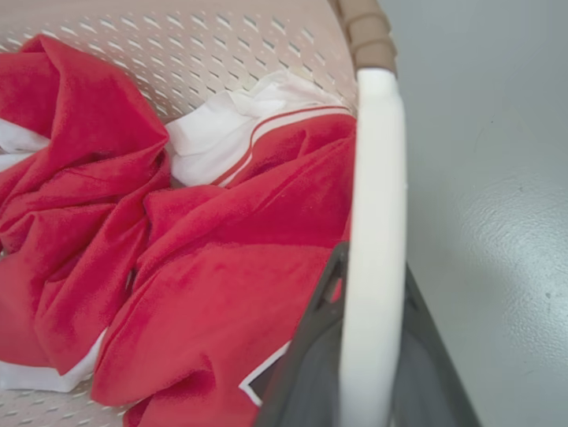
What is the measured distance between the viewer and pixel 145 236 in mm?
244

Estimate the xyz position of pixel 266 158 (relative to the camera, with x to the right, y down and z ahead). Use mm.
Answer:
(-8, -28, 202)

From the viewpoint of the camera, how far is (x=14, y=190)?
229mm

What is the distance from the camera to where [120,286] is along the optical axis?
0.749 ft

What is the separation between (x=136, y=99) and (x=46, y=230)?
0.09m

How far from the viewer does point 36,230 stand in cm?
22.3

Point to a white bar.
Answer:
[376,215]

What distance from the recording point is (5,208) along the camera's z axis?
228mm

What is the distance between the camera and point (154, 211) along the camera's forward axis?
0.24m

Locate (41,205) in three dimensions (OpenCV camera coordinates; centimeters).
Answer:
(-13.1, -0.4, 23.2)

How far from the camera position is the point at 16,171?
22.8 cm

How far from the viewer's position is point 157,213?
23.6 cm
